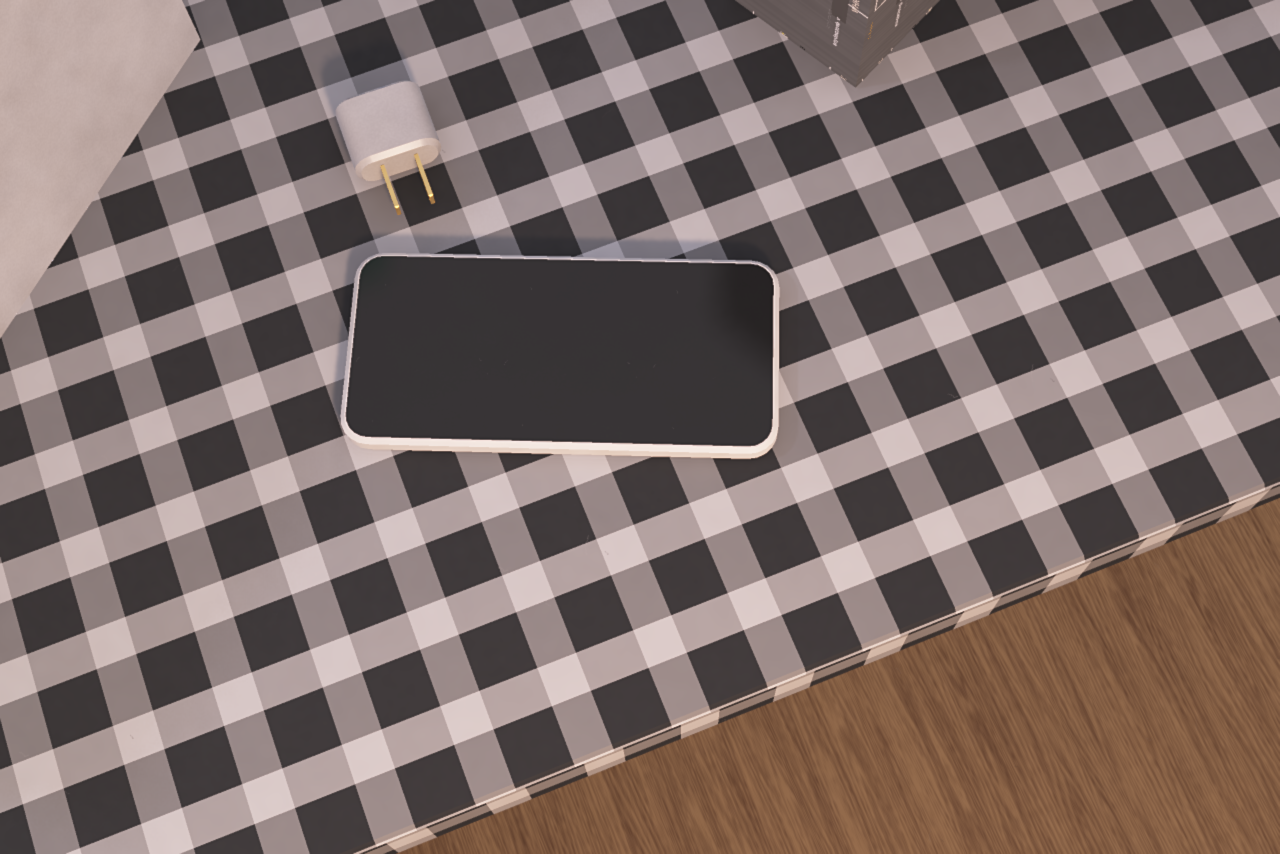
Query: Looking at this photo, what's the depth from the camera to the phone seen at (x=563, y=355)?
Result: 23.2 in.
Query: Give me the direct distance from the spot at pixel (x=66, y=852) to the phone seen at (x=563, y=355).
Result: 9.0 in.
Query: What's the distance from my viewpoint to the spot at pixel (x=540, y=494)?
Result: 22.8 in.
